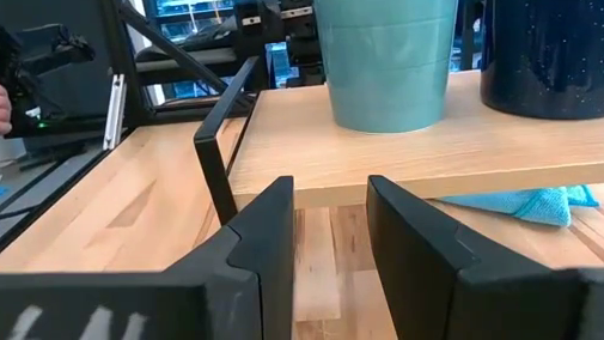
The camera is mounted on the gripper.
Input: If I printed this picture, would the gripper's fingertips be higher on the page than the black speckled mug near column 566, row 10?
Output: Nope.
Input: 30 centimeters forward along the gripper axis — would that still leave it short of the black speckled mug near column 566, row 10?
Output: Nope.
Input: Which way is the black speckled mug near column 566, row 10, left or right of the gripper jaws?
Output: Right.
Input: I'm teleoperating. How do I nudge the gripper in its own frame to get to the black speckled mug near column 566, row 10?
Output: Right 13.8 centimeters; up 4.1 centimeters; forward 12.7 centimeters.
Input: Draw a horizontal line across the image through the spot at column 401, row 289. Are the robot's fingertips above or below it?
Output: Above.
